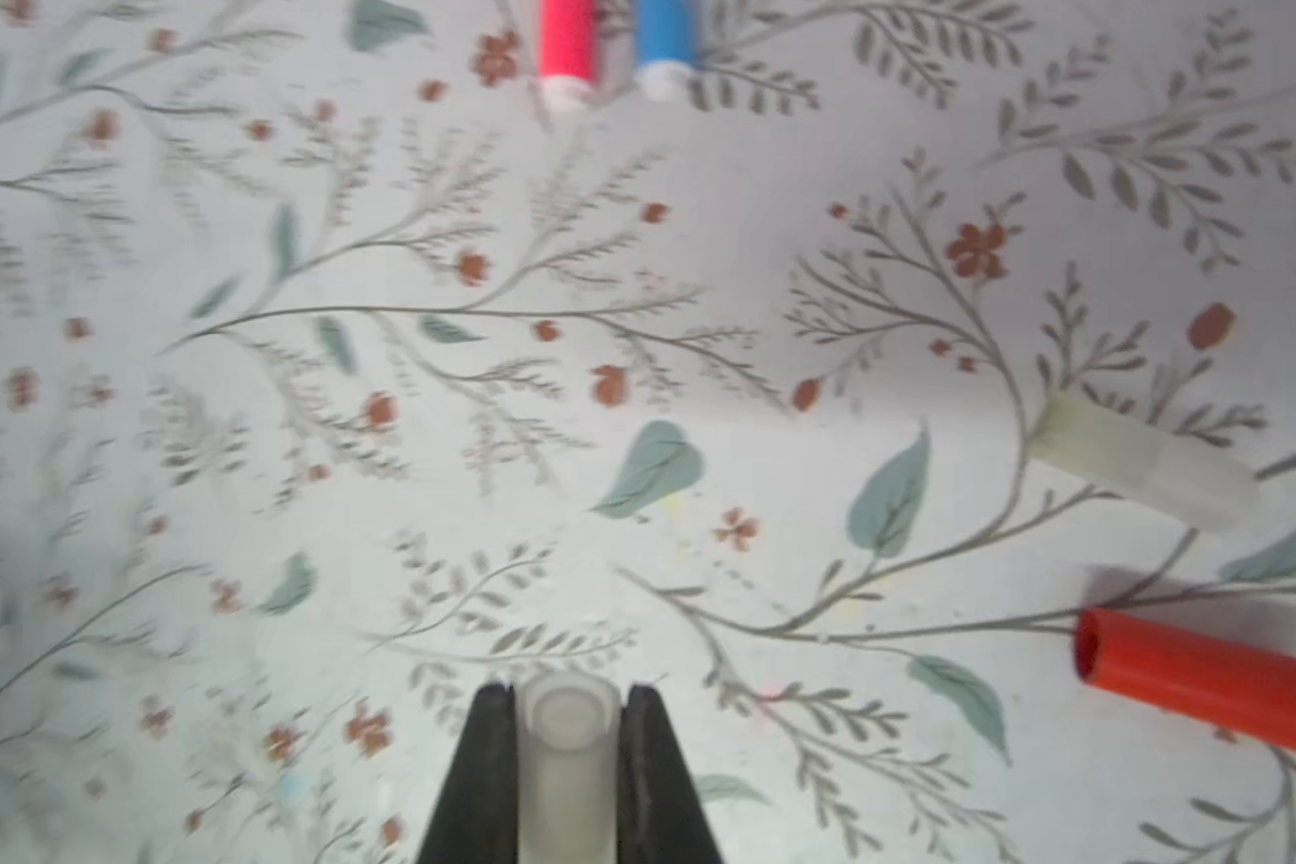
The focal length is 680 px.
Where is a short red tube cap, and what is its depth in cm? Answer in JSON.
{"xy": [1265, 695], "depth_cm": 13.0}
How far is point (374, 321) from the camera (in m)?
0.219
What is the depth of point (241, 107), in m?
0.241
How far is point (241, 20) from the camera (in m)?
0.243
